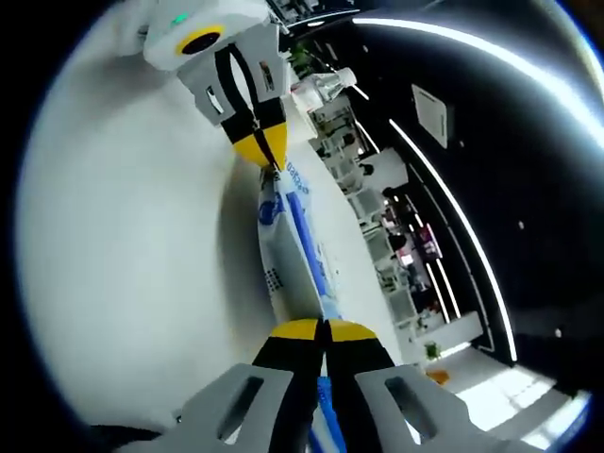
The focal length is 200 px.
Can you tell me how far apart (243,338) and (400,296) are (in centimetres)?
246.6

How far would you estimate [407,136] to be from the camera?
4072 millimetres

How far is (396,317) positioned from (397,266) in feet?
3.430

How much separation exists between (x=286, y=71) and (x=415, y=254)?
3.329m

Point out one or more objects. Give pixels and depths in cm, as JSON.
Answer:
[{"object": "pack", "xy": [294, 255], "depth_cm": 14.6}]

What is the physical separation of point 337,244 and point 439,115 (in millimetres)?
3142

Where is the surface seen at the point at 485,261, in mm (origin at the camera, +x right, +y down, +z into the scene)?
(3201, 604, 2858)

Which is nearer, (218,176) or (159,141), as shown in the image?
(159,141)

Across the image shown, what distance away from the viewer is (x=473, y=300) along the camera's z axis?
12.425ft

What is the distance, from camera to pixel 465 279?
4099 millimetres

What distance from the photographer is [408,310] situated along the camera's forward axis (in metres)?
2.121

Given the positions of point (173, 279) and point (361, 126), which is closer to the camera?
point (173, 279)

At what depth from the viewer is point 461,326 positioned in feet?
11.945

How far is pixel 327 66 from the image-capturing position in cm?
394.0

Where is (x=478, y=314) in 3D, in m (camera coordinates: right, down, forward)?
(3.953, 2.085, 3.474)

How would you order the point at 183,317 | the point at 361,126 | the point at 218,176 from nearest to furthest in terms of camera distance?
1. the point at 183,317
2. the point at 218,176
3. the point at 361,126

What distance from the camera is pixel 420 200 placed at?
461.3 centimetres

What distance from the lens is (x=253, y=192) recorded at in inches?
9.02
